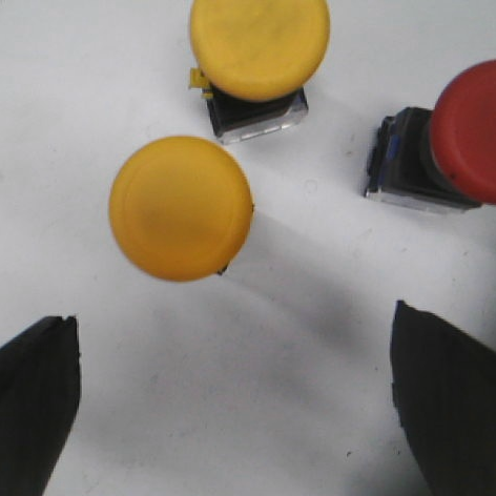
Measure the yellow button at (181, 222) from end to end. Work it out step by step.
Physical span ≈ 3.8 cm
Edge pixels: (181, 137), (181, 280)
Span in pixels = 280 − 137 = 143 px
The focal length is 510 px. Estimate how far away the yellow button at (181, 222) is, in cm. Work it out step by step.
Depth = focal length × physical span ÷ span in pixels = 510 × 3.8 ÷ 143 = 13.6 cm
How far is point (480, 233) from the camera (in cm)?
20.9
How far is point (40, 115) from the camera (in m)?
0.212
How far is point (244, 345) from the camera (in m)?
0.207
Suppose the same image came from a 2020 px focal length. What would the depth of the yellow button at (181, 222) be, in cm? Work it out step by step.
Depth = focal length × physical span ÷ span in pixels = 2020 × 3.8 ÷ 143 = 53.7 cm
